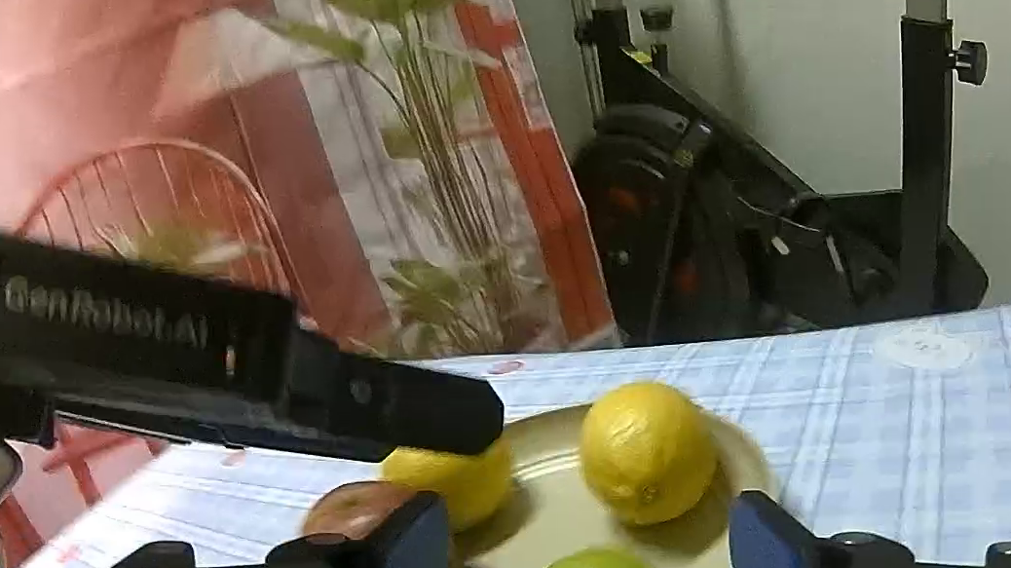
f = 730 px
Is the yellow-green fruit located at [645, 445]'s width under 1.1 in? Yes or no? no
How far does the camera sit from the yellow-green fruit located at [645, 445] in inches? 10.4
Estimate, in the real 3D scene, the distance from the beige plate located at [552, 515] to the apple located at [353, 511]. Report lengths in inches. 3.7
How far away from the viewer does the beige plate located at [552, 515] sit in inches? 12.3
